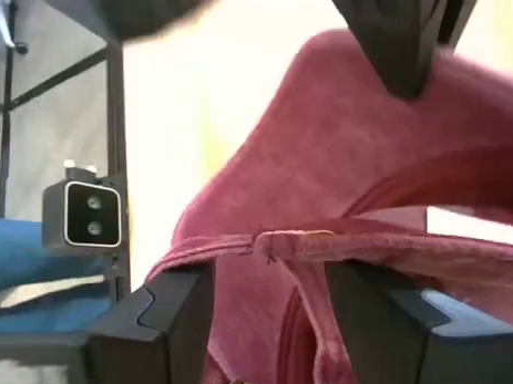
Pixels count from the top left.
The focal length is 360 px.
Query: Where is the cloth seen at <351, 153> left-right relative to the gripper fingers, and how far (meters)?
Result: Just about 0.039 m to the right.
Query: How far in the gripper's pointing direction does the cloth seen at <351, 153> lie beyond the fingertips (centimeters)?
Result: Around 6.6 cm to go.
